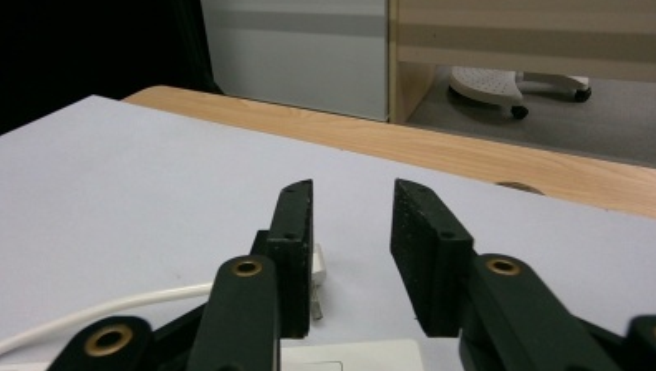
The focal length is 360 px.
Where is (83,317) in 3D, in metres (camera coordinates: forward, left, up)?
(0.189, 0.131, -0.071)

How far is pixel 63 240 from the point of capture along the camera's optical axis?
0.266m

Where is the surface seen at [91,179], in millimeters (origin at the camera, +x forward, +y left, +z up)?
(331, 221, 5)

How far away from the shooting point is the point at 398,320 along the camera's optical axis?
0.630 ft

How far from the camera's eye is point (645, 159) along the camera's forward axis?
1.311 m

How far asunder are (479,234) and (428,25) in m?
1.245

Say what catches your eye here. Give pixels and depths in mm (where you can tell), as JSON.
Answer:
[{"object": "strip", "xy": [337, 368], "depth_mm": 149}, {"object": "plug", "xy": [317, 265]}]

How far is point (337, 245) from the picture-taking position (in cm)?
23.9

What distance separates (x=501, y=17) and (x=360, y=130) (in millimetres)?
1068

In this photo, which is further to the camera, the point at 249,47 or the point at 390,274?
the point at 249,47

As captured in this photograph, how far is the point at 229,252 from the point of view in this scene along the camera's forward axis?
0.793ft

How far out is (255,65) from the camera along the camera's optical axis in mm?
1668

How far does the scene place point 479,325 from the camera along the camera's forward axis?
0.069 meters

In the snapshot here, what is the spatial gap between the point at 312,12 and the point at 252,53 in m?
0.369

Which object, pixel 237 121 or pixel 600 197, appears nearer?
pixel 600 197

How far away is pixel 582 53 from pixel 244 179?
1.288 m

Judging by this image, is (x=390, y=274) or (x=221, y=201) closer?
(x=390, y=274)

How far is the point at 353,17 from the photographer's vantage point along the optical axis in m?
1.363
